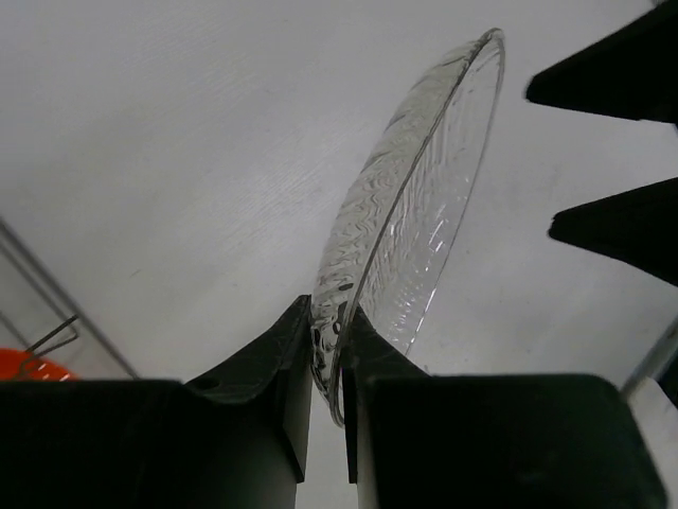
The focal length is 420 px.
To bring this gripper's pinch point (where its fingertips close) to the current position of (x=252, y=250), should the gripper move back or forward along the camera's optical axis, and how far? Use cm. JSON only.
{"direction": "forward", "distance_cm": 22.4}

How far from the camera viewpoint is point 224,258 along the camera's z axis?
36.6 centimetres

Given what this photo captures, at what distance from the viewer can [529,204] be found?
457 millimetres

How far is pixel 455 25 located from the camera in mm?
455

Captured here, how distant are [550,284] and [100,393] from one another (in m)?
0.49

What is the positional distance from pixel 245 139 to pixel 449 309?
0.26 m

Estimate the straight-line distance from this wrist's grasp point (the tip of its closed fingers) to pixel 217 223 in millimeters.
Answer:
247

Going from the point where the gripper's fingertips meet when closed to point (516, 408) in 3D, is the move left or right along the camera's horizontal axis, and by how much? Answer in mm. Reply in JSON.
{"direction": "right", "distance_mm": 19}

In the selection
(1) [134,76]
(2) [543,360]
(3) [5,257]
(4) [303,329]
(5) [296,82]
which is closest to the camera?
(4) [303,329]

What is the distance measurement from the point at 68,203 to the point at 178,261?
0.324 feet

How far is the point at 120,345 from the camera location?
33.7cm

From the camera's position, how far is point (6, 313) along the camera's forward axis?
31.8 centimetres

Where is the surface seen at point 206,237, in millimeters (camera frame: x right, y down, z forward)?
(-120, -21, 364)

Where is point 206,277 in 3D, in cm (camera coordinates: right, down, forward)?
(-11.8, 1.5, 36.0)

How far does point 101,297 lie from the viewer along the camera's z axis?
1.106 feet

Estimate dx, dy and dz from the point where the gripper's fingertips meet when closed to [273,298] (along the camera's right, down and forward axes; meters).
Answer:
(-0.056, 0.018, 0.225)

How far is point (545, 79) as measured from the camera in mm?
200

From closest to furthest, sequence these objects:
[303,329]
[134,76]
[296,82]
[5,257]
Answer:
1. [303,329]
2. [5,257]
3. [134,76]
4. [296,82]

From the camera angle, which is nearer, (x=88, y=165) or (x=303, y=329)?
(x=303, y=329)

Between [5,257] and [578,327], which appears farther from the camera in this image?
[578,327]

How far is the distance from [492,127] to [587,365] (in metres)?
0.28

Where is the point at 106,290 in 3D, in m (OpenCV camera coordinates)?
(-0.194, 0.024, 0.339)

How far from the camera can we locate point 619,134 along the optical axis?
504mm

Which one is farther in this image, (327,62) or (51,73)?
(327,62)

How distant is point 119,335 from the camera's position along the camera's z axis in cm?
33.8

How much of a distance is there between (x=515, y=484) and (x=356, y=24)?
1.544 ft

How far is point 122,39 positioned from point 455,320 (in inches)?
15.90
